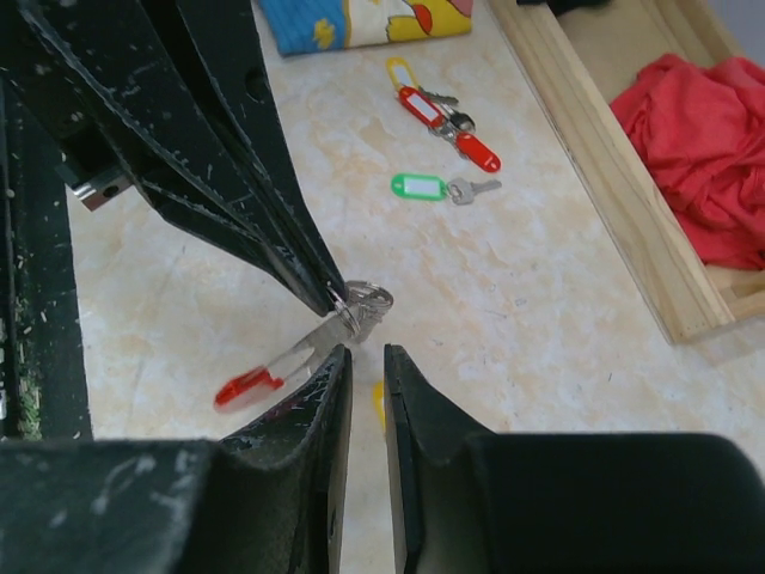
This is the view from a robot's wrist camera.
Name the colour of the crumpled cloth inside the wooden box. Red
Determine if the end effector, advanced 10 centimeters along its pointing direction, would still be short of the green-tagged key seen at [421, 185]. Yes
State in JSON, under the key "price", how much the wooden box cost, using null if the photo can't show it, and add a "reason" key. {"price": null, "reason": "The photo doesn't show what the wooden box cost."}
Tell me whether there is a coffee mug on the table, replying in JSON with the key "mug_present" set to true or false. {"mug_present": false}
